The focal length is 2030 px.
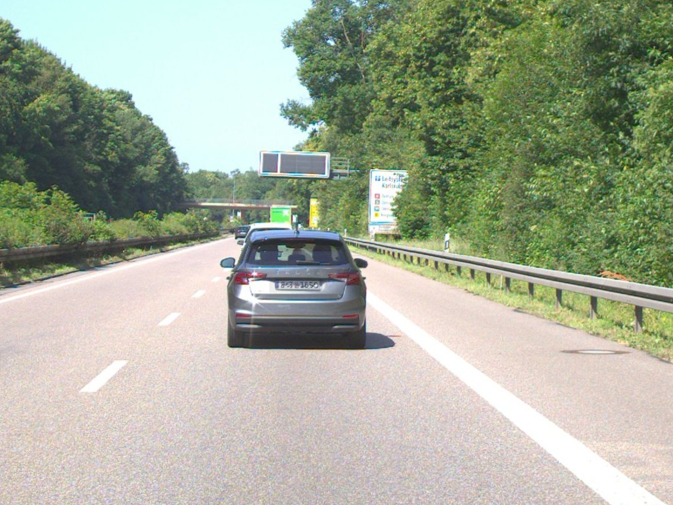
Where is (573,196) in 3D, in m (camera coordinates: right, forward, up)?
(6.18, 53.02, 1.45)

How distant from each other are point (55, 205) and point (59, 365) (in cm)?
4535

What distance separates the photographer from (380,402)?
17.2 metres

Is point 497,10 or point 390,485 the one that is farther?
point 497,10

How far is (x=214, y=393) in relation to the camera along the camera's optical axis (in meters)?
18.0

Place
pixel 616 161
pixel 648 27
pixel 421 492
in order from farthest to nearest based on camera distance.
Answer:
pixel 616 161, pixel 648 27, pixel 421 492

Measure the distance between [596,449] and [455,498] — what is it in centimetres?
279

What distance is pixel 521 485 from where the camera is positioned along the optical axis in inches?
471

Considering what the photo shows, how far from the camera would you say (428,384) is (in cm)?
1916

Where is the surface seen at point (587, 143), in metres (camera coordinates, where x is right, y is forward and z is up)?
(6.25, 50.81, 2.71)

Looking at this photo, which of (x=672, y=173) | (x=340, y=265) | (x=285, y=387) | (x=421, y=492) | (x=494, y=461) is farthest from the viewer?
(x=672, y=173)

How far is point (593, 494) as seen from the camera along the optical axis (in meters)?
11.5

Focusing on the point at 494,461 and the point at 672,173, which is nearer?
the point at 494,461

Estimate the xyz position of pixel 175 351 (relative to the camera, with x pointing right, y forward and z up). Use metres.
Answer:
(-1.86, 23.54, -1.13)

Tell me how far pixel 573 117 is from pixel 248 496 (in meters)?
42.2

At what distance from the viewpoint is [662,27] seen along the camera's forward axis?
41379 mm

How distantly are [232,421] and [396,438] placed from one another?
157 centimetres

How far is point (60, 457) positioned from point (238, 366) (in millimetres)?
8293

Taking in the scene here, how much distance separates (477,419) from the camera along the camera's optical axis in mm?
15858

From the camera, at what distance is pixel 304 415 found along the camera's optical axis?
16.0m

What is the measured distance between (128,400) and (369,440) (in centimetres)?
362

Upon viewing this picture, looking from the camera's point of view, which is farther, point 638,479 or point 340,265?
point 340,265

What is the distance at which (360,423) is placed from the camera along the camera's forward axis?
1560cm
